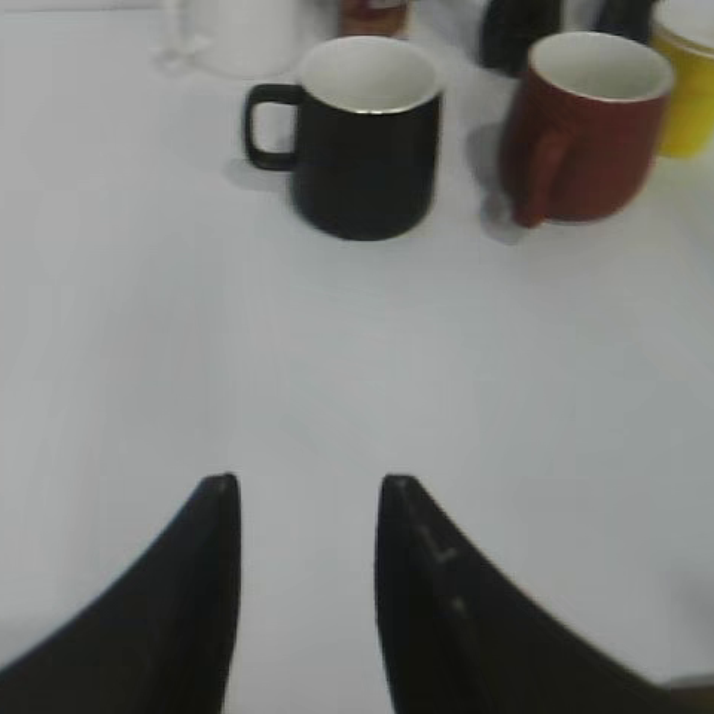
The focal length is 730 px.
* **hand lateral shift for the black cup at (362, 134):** right: 0.034 m
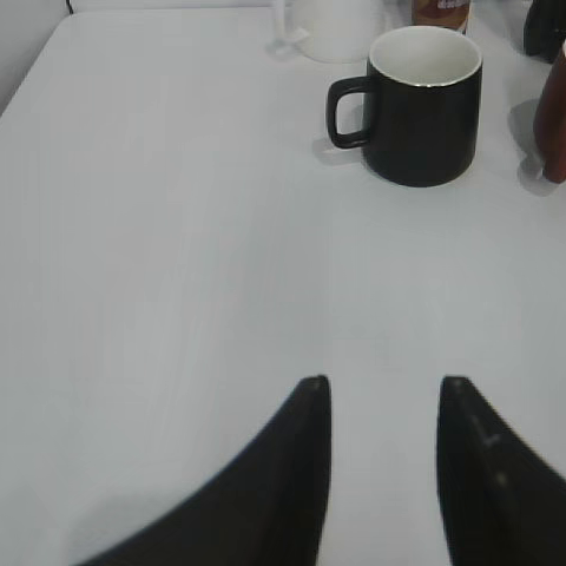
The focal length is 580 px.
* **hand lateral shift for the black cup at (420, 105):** right: 0.029 m
